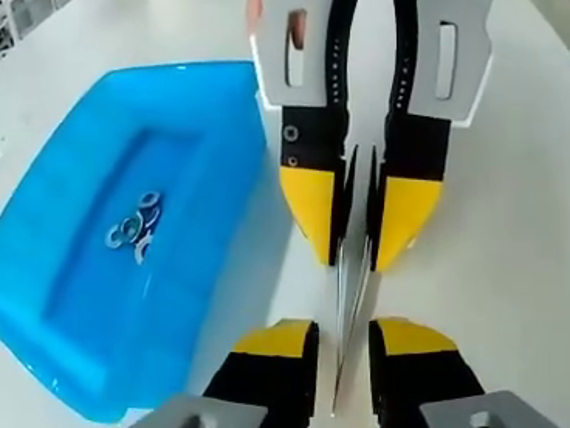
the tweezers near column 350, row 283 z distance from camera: 0.136m
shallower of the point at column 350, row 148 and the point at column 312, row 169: the point at column 312, row 169
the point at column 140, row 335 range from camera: 0.094m
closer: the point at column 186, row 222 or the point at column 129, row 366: the point at column 129, row 366
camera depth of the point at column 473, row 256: 0.129m
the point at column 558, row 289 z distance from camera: 0.109m
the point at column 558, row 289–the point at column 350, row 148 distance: 0.134m
